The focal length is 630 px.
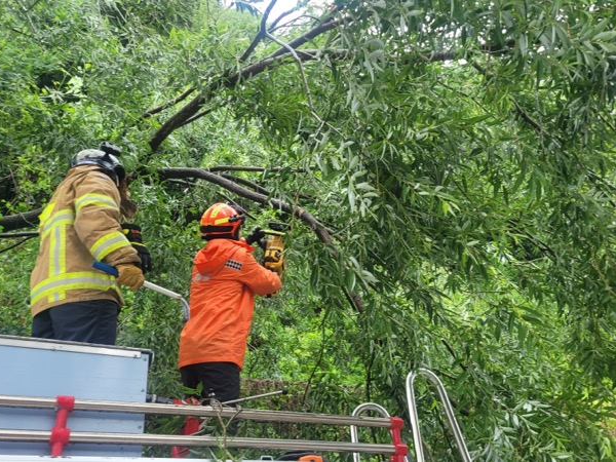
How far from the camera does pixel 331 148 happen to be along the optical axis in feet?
10.2

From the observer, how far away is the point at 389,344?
3.65 m

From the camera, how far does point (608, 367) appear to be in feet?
11.1

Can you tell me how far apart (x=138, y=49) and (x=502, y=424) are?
428 centimetres

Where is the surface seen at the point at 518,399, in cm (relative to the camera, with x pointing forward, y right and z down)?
(366, 124, 99)

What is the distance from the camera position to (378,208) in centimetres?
346

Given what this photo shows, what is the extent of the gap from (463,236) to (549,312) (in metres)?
1.67

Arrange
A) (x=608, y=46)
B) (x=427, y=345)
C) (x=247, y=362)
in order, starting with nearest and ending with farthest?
(x=608, y=46) → (x=427, y=345) → (x=247, y=362)

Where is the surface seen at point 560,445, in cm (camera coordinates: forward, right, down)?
(346, 140, 119)

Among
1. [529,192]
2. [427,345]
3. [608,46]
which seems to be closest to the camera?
[608,46]

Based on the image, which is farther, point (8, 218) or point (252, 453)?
point (8, 218)

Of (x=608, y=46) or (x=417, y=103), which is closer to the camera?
(x=608, y=46)

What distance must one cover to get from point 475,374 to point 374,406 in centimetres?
78

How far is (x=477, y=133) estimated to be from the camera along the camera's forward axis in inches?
139

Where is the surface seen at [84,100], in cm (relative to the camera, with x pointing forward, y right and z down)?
(547, -189, -111)

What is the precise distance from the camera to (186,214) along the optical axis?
612cm

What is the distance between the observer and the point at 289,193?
12.7 feet

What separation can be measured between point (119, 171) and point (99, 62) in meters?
2.24

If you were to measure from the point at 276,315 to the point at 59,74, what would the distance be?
4.42 m

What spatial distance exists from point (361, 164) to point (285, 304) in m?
3.34

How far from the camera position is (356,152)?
323cm

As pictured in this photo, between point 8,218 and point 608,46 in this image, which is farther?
point 8,218

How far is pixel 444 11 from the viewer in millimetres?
2671
